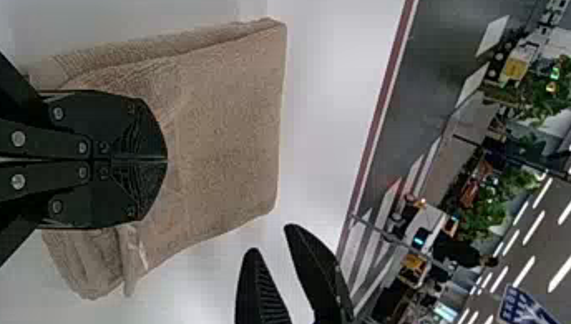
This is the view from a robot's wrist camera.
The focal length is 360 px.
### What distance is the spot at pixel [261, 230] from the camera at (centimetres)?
48.3 cm.

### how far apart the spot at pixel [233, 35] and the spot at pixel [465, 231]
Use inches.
433.2 in.

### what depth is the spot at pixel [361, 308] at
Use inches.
265.3 in.

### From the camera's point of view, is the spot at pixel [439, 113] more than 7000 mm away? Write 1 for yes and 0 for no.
0

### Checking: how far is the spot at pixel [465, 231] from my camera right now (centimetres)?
985.2 cm.

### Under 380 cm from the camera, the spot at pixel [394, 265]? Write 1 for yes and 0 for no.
0

